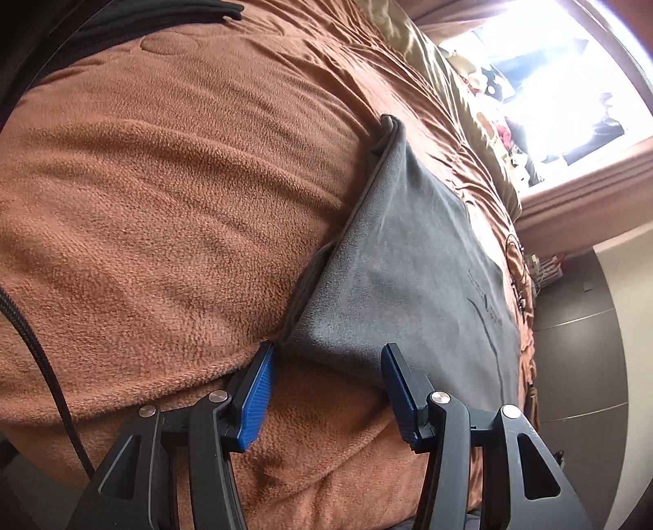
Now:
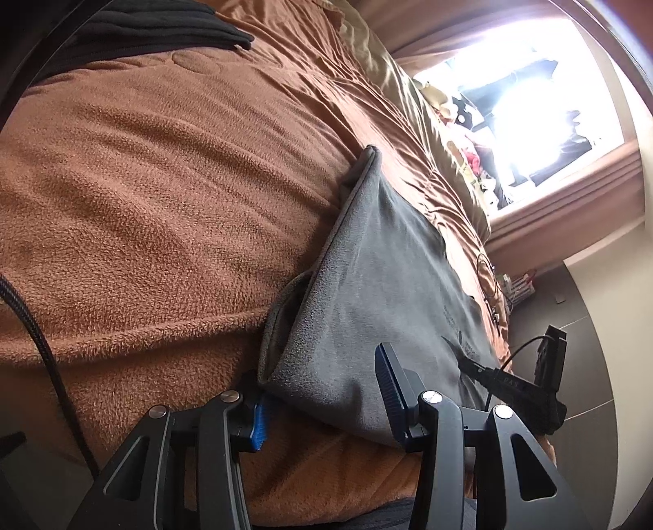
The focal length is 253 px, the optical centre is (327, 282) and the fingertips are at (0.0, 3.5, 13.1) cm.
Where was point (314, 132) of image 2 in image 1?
[314, 105]
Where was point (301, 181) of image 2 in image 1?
[289, 168]
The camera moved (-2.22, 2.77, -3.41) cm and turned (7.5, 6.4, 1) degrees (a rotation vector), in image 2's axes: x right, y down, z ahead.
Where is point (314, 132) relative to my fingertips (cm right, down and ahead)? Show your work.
In image 1: (314, 105)
Lens distortion: significant, but it mostly cancels in the depth
With the camera's turn undone = (314, 105) rotated by (-7.5, -6.4, -1) degrees = (285, 149)
Shift in x = 285 − 314 = -29 px
Pixels from centre = 285 − 327 = -42 px
Depth = (focal length × move right − pixels from centre × move ahead) / shift = (253 × (-2.22) − (-42) × (-3.41)) / (-29) = (-561.66 − 143.22) / (-29) = -704.88 / (-29) = 24.3 cm
Right of the camera ≈ -1.5 cm
Down from the camera ≈ -16.6 cm
Offset = (right, down, depth) − fingertips = (-1.5, -16.6, 24.3) − (0.0, 3.5, 13.1) = (-1.5, -20.1, 11.2) cm
Between the fingers? no
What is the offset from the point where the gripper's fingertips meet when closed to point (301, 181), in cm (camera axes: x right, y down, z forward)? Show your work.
In image 1: (289, 168)
Lens distortion: small
With the camera's turn undone = (289, 168) rotated by (-7.5, -6.4, -1) degrees = (260, 205)
Shift in x = 260 − 301 = -41 px
Pixels from centre = 260 − 327 = -67 px
Depth = (focal length × move right − pixels from centre × move ahead) / shift = (253 × (-2.22) − (-67) × (-3.41)) / (-41) = (-561.66 − 228.47) / (-41) = -790.13 / (-41) = 19.3 cm
Right of the camera ≈ -2.1 cm
Down from the camera ≈ -8.3 cm
Offset = (right, down, depth) − fingertips = (-2.1, -8.3, 19.3) − (0.0, 3.5, 13.1) = (-2.1, -11.8, 6.2) cm
Between the fingers? no
